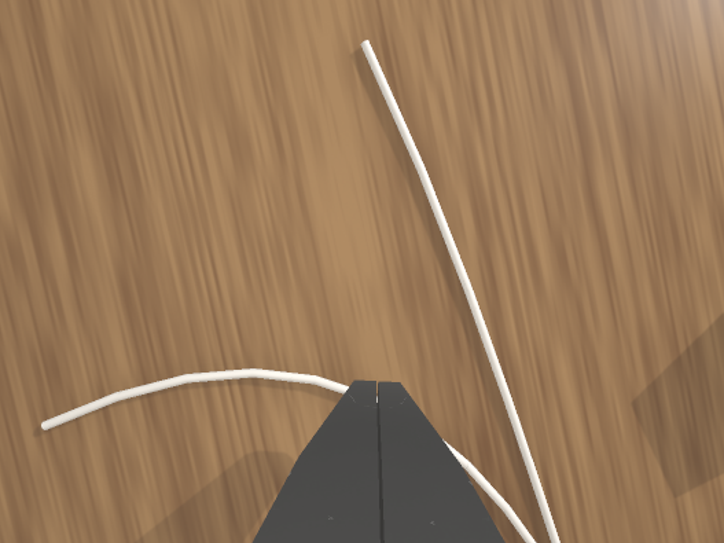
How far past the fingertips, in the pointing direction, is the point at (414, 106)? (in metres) Roughly 0.061 metres.
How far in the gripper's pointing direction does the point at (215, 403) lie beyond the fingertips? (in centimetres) Roughly 1.6 centimetres.
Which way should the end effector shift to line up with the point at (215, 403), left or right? Left.
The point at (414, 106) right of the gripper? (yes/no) Yes.
